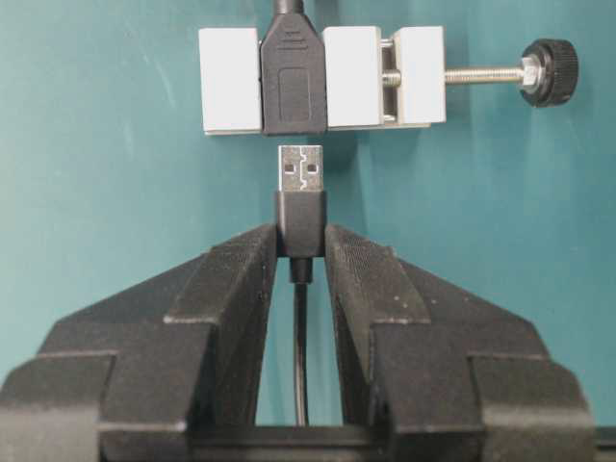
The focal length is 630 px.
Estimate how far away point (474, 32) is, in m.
0.188
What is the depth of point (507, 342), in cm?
8.4
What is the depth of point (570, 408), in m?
0.072
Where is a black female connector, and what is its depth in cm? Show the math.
Pixel: (294, 83)
Edges: (260, 68), (324, 66)
Size in pixels = sqrt((324 - 260)**2 + (68 - 66)**2) = 64 px
Physical size ~ 1.7 cm
Depth = focal length * physical size / size in pixels = 630 * 1.7 / 64 = 16.7 cm
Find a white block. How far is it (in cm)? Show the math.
Pixel: (231, 83)
Edges: (227, 28), (232, 134)
Size in pixels = sqrt((232 - 227)**2 + (134 - 28)**2) = 106 px
Physical size ~ 2.7 cm
Depth = focal length * physical size / size in pixels = 630 * 2.7 / 106 = 16.0 cm
